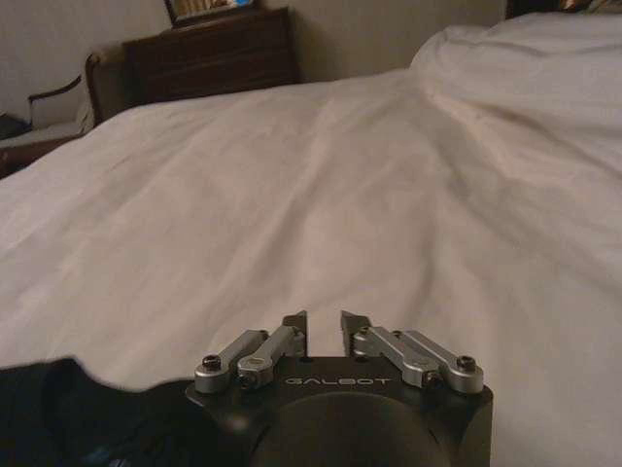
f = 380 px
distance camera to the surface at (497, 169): 0.482 meters
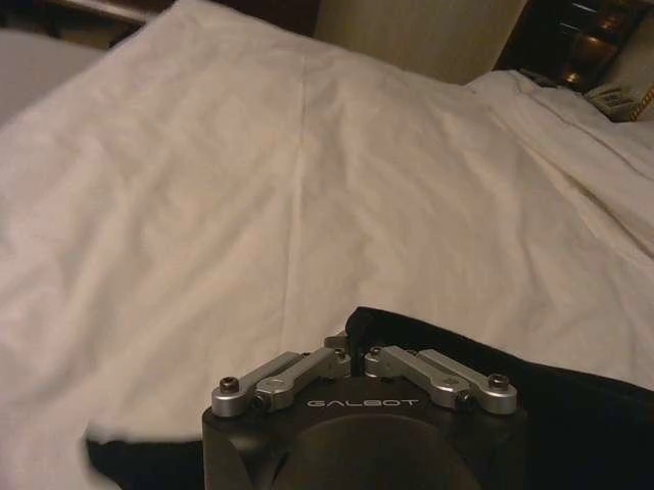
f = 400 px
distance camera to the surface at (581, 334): 0.520 meters
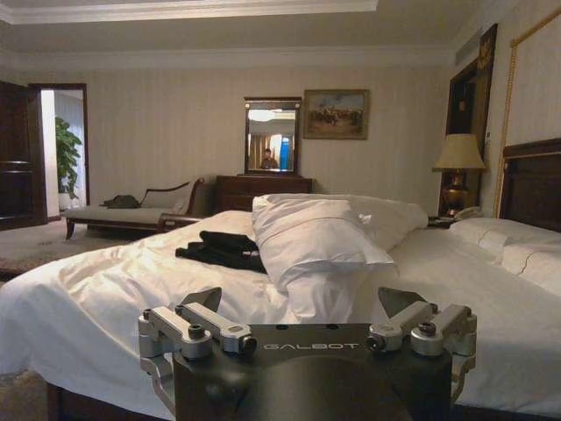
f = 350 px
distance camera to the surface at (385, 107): 4.089 meters
